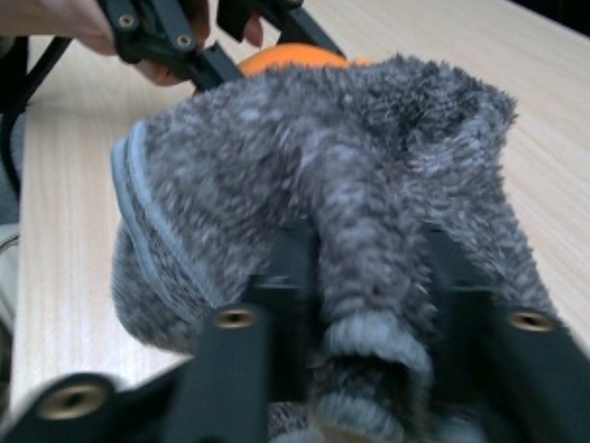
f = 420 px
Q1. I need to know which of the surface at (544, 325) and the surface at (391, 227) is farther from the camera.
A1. the surface at (391, 227)

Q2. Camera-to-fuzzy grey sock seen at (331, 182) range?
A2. ~3.5 inches

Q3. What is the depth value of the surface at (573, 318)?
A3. ~8.4 inches

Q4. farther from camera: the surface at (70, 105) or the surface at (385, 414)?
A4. the surface at (70, 105)

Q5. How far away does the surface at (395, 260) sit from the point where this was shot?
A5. ~3.1 inches

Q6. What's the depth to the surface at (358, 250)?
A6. ~3.1 inches

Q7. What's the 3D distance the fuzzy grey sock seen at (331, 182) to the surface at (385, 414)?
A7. ~1.8 inches

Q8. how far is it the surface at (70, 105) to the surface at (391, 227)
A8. ~13.9 inches

